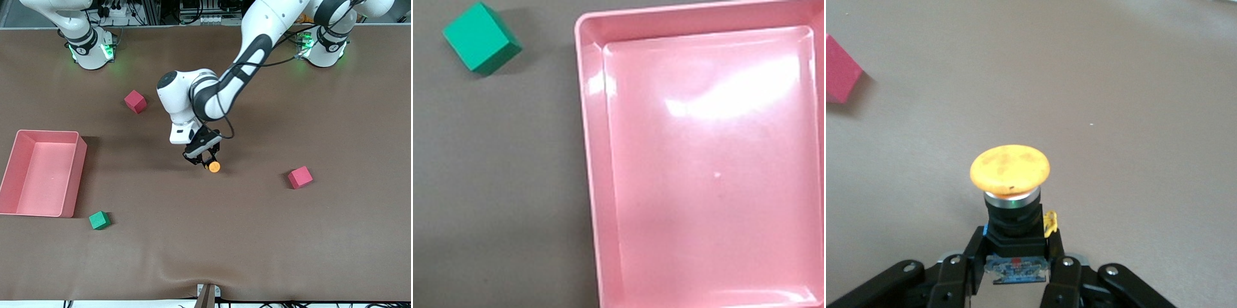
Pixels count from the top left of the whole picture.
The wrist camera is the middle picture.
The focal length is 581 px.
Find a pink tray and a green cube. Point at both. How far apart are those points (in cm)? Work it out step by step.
Pink tray: at (684, 180), depth ≈ 62.1 cm
Green cube: at (480, 39), depth ≈ 56.4 cm
Gap in the image plane ≈ 24.2 cm
Depth gap = 62.1 - 56.4 = 5.7 cm
Total distance = √(gap in the image plane² + depth gap²) = √(24.2² + 5.7²) = 24.9 cm
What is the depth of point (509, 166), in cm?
62.8
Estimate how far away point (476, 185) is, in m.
0.633
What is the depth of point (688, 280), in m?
0.637
